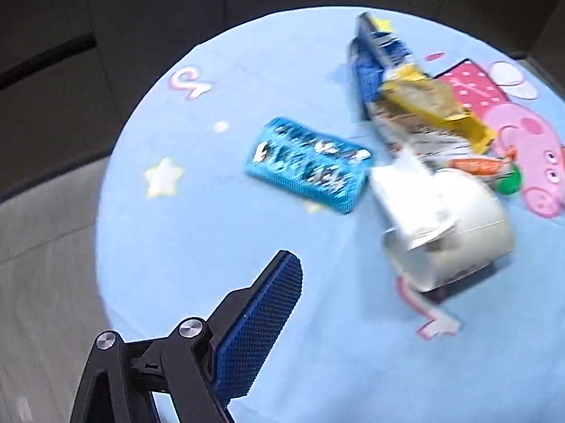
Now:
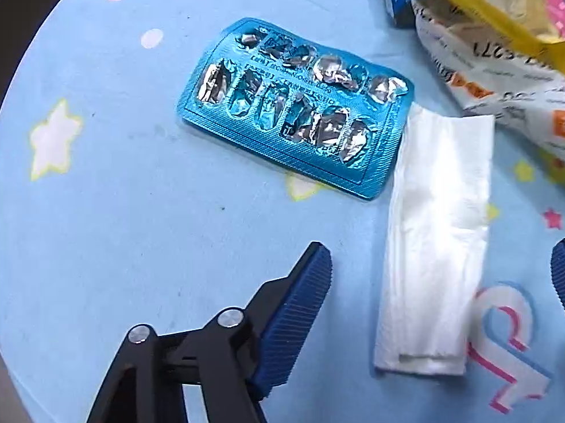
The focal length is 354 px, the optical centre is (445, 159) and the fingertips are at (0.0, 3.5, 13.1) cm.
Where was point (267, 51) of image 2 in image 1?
[292, 136]
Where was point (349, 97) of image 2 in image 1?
[336, 160]
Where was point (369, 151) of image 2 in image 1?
[346, 188]
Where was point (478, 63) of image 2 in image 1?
[411, 137]
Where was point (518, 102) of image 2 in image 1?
[431, 157]
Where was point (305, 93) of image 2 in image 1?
[313, 158]
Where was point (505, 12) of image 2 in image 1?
[424, 106]
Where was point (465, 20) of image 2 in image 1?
[404, 112]
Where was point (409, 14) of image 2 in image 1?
[369, 111]
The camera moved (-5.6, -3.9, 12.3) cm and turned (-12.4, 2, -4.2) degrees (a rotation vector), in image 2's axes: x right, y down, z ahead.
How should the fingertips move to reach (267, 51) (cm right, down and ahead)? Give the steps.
In image 1: (292, 136)
Lens distortion: too large to triangulate
Depth by eye ≈ 14.0 cm
Right of the camera ≈ -8.0 cm
Down from the camera ≈ -4.9 cm
Offset = (right, down, depth) − fingertips = (-8.0, -4.9, 14.0) − (0.0, 3.5, 13.1) = (-8.0, -8.4, 0.9) cm
Between the fingers? no
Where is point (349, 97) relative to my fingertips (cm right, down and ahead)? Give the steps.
In image 1: (336, 160)
Lens distortion: too large to triangulate
Depth by eye ≈ 15.0 cm
Right of the camera ≈ -4.2 cm
Down from the camera ≈ -2.7 cm
Offset = (right, down, depth) − fingertips = (-4.2, -2.7, 15.0) − (0.0, 3.5, 13.1) = (-4.2, -6.2, 1.9) cm
Between the fingers? no
